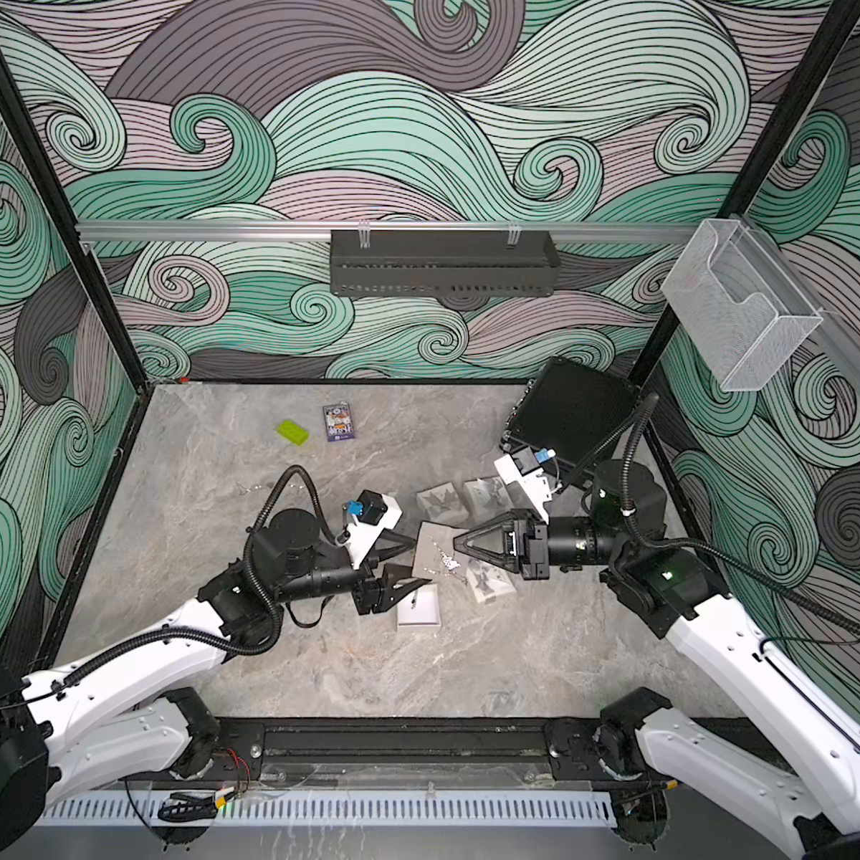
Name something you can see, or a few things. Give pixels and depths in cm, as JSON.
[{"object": "white slotted cable duct", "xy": [563, 808], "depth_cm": 71.3}, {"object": "green rectangular block", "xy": [289, 428], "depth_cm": 112.5}]
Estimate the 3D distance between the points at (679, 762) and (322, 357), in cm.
94.9
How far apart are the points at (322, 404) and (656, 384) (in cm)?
77.2
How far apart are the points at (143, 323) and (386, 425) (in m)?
0.58
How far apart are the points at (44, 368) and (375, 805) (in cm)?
87.3
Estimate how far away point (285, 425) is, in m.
1.14
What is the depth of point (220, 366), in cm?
123.6
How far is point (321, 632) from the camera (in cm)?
86.2
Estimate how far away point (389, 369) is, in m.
1.27
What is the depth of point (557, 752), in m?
0.74
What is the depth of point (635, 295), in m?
1.10
